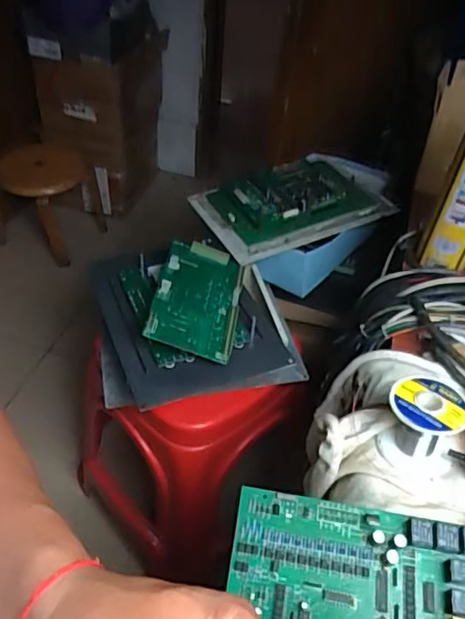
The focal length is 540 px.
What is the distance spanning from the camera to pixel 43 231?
1.650 m

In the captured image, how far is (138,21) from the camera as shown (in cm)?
141.7

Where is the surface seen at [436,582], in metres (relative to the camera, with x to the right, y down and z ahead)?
(0.145, 0.196, 0.400)

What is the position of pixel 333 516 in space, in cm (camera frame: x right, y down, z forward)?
(7.8, 16.1, 42.8)

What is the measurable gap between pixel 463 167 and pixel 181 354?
1.367 feet

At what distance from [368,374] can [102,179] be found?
1320 mm

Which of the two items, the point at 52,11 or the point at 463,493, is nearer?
the point at 463,493

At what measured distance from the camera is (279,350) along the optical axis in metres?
0.772

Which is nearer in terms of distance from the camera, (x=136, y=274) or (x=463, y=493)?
(x=463, y=493)

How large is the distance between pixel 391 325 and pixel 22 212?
1372 millimetres

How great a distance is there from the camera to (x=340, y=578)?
1.327ft

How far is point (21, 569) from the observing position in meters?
0.258

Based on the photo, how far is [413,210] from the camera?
2.796 ft

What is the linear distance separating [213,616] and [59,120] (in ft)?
5.301

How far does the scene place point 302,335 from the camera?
3.529 ft

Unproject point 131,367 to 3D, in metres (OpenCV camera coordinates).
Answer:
(-0.139, 0.080, 0.736)

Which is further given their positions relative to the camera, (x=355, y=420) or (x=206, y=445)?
(x=206, y=445)

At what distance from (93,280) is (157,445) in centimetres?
27.8

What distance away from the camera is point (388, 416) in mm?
529

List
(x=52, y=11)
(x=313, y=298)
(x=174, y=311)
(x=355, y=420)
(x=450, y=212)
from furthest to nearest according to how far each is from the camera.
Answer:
1. (x=52, y=11)
2. (x=313, y=298)
3. (x=174, y=311)
4. (x=450, y=212)
5. (x=355, y=420)

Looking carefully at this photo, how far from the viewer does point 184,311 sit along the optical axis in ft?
2.408

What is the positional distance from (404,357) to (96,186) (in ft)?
4.522

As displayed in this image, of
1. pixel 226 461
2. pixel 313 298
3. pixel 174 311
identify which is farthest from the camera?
pixel 313 298
